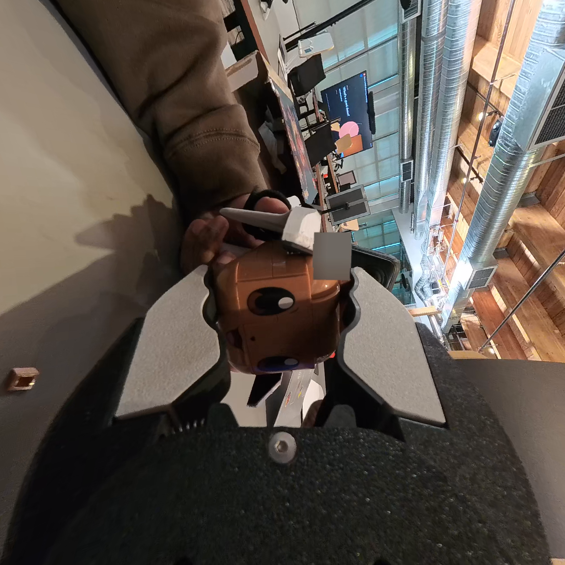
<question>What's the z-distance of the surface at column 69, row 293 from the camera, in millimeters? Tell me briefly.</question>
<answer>From the viewpoint of this photo, the surface at column 69, row 293 is 134 millimeters away.</answer>
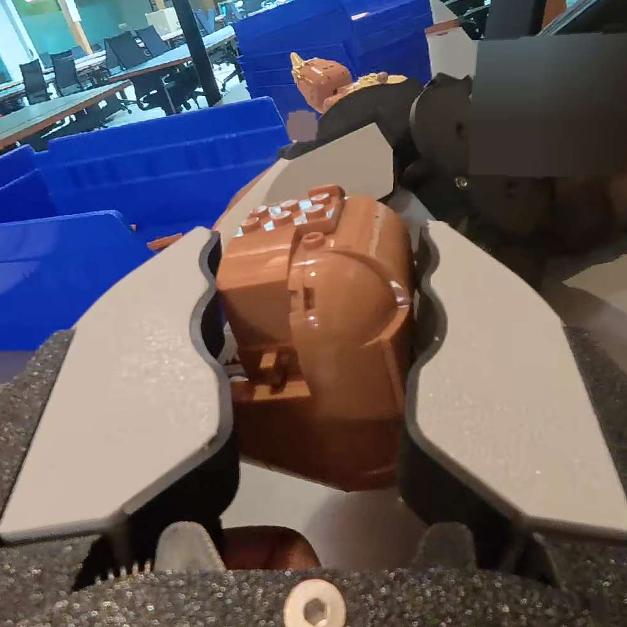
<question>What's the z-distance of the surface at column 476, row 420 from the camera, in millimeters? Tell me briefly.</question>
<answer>From the viewpoint of this photo, the surface at column 476, row 420 is 76 millimeters away.</answer>
